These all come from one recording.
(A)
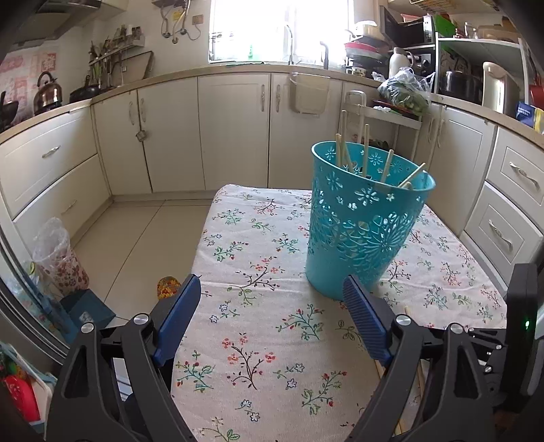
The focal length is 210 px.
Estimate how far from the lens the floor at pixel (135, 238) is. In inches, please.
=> 37.0 inches
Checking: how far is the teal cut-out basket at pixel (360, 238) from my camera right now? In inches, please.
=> 6.6 inches
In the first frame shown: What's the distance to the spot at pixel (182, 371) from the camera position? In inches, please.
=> 5.8 inches
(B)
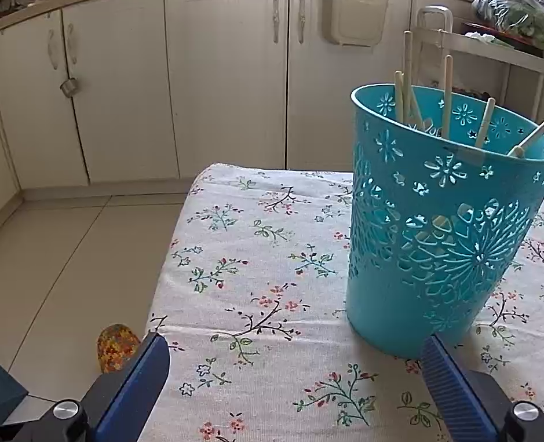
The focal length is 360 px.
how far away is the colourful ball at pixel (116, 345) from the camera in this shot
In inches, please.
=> 23.3 inches
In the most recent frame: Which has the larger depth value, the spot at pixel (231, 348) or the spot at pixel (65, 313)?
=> the spot at pixel (65, 313)
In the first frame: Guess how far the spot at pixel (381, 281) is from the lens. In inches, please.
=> 10.0 inches
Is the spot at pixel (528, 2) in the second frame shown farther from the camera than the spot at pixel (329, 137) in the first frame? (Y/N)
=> N
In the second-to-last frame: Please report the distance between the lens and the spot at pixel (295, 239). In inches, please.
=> 12.8 inches
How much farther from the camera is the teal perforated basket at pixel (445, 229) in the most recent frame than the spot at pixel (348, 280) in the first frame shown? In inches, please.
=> 1.8 inches
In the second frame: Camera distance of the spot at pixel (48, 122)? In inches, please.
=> 42.7 inches
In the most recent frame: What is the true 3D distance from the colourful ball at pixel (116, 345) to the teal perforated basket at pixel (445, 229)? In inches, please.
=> 24.3 inches
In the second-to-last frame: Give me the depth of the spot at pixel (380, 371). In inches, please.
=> 5.9 inches
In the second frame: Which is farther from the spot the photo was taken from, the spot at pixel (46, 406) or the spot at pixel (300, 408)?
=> the spot at pixel (46, 406)
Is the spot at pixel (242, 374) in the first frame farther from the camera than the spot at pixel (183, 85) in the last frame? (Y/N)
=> N
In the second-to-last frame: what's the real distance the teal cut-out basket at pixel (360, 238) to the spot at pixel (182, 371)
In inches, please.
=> 8.1 inches
